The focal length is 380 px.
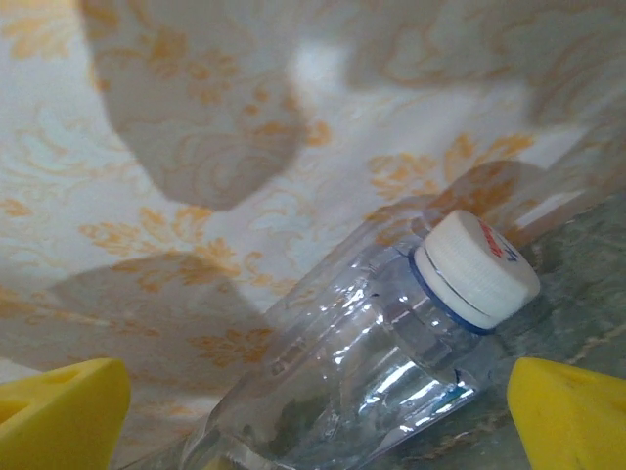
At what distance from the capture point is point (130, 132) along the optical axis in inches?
3.72

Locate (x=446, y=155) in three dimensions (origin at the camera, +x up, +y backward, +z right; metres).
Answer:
(0.021, -0.106, 0.036)

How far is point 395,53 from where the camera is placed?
0.270 ft

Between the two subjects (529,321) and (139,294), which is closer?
(529,321)

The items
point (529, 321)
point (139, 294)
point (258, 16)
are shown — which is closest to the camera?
point (258, 16)

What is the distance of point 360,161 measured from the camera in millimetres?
106

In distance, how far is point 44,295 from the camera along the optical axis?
154mm

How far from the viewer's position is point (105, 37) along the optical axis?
76 millimetres

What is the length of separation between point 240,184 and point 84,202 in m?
0.047

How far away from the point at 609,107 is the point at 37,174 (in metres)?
0.151

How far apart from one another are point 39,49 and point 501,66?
99 mm

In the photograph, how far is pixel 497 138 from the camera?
102 millimetres

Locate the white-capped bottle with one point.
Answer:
[362, 363]

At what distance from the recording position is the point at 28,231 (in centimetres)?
12.2

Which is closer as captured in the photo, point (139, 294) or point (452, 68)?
point (452, 68)

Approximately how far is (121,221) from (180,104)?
51 millimetres

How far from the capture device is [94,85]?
3.31 inches

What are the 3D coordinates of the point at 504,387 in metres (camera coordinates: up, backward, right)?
(-0.050, -0.121, 0.060)
